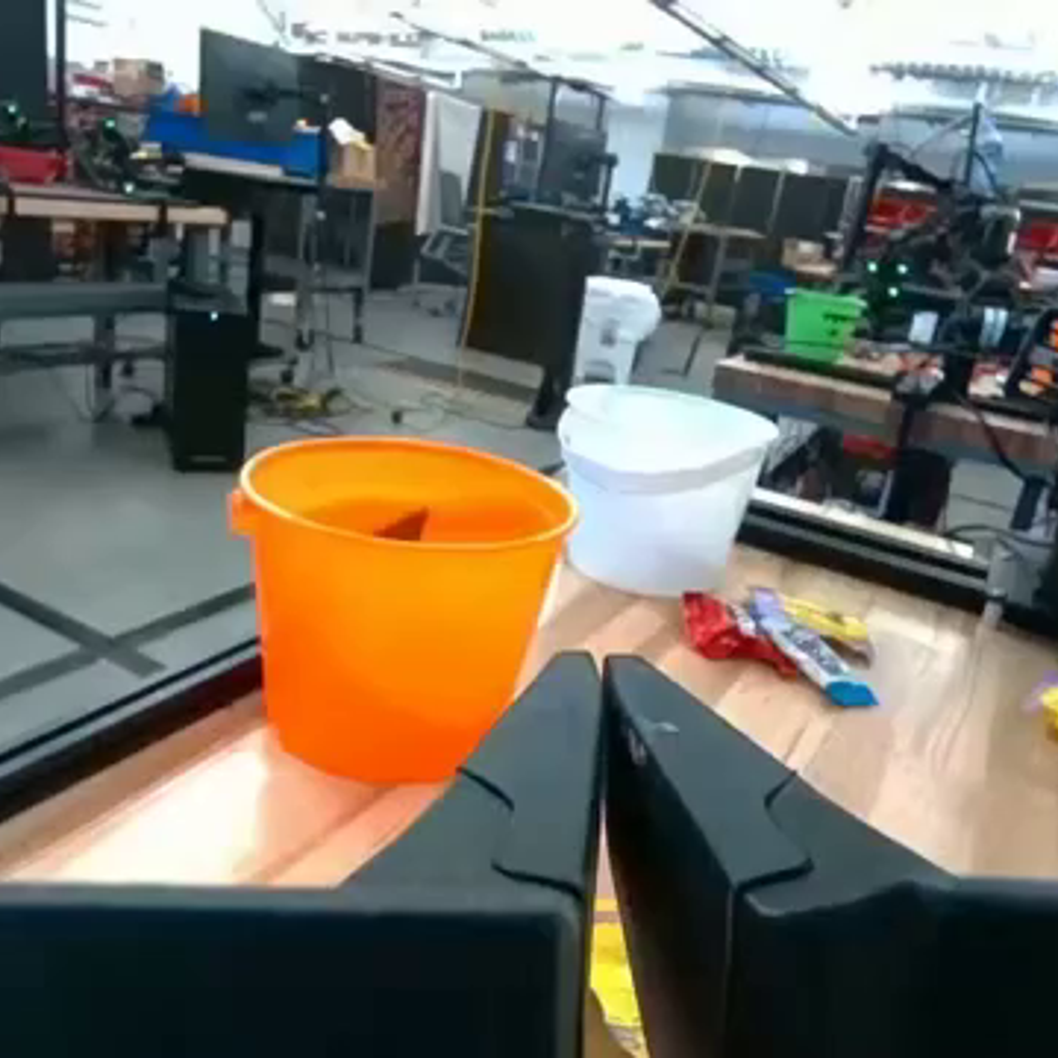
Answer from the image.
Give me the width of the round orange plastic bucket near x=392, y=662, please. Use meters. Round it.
0.12 m
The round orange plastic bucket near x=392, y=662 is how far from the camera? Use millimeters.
371 mm
